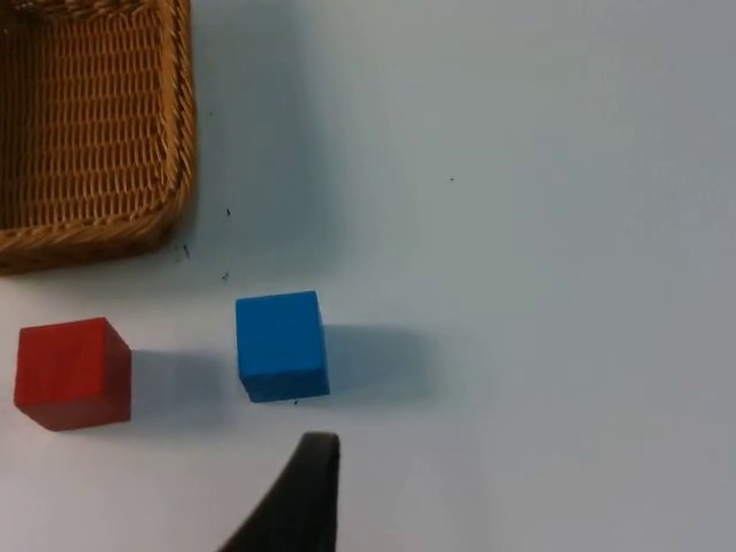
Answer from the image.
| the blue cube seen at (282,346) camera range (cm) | 41 |
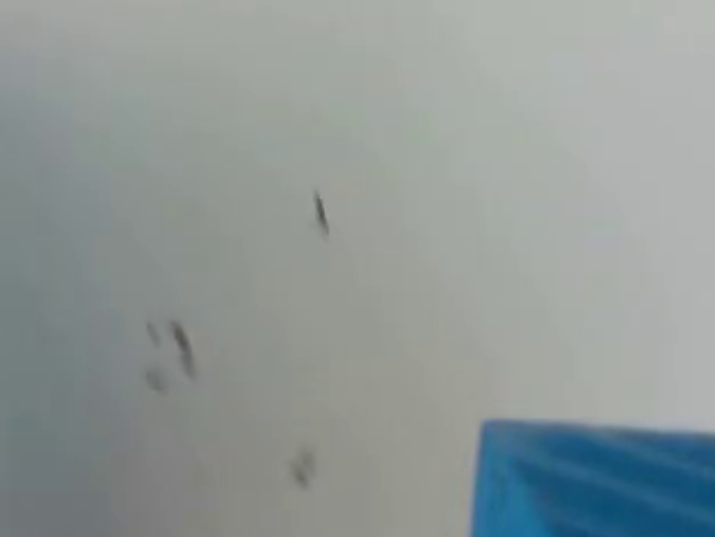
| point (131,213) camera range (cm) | 31 |
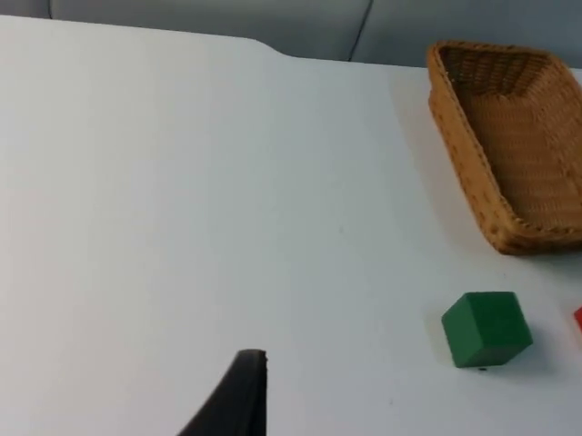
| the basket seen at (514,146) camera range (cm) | 70 |
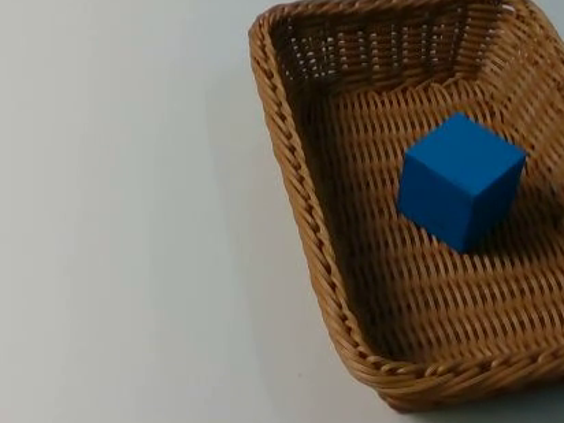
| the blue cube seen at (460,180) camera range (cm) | 46 |
